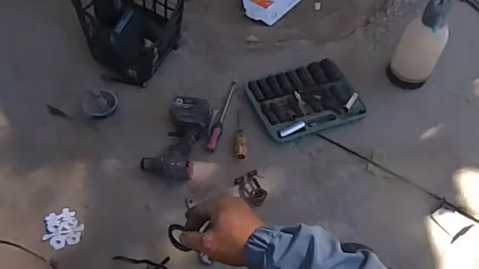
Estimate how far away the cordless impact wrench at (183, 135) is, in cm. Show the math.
Edges: (194, 96), (162, 178)
True span parallel to the image plane ≈ 24.2 cm
Span in the image = √((194 - 162)² + (178 - 96)²) = 88 px
Focal length ≈ 420 px
Distance from the camera = focal length · true span / span in the image = 420 · 24.2 / 88 = 115.5 cm
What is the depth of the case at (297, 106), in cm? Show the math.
Edges: (257, 115), (351, 86)
True span parallel to the image plane ≈ 29.7 cm
Span in the image = √((351 - 257)² + (115 - 86)²) = 98 px
Distance from the camera = focal length · true span / span in the image = 420 · 29.7 / 98 = 127.3 cm
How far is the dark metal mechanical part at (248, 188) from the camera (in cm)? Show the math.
Edges: (243, 174), (260, 206)
True span parallel to the image plane ≈ 9.5 cm
Span in the image = √((260 - 243)² + (206 - 174)²) = 36 px
Distance from the camera = focal length · true span / span in the image = 420 · 9.5 / 36 = 110.8 cm
